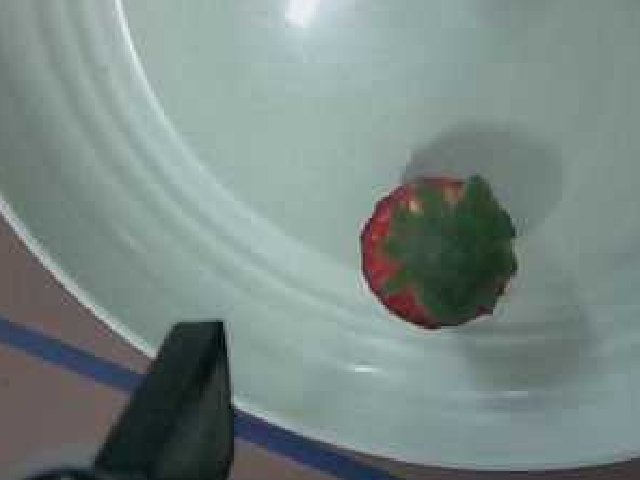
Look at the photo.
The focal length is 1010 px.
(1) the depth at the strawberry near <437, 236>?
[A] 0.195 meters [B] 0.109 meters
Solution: A
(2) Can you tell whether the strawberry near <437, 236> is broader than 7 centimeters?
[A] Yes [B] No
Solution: B
